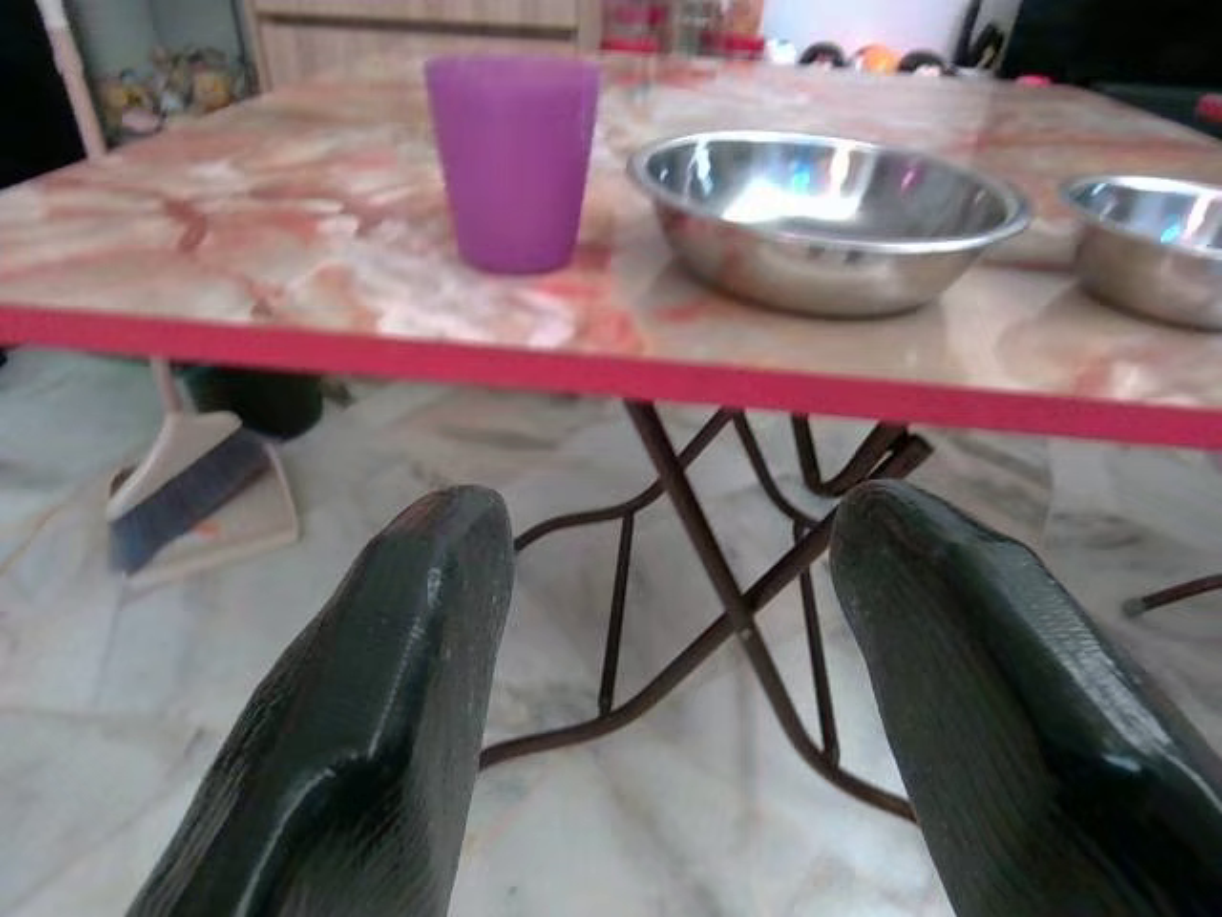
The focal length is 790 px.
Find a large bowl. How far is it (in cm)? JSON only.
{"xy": [825, 214], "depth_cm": 39.1}
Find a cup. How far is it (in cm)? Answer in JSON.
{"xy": [512, 159], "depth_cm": 30.4}
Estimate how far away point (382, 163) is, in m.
0.481
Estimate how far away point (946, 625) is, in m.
0.071
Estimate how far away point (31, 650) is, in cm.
106.5
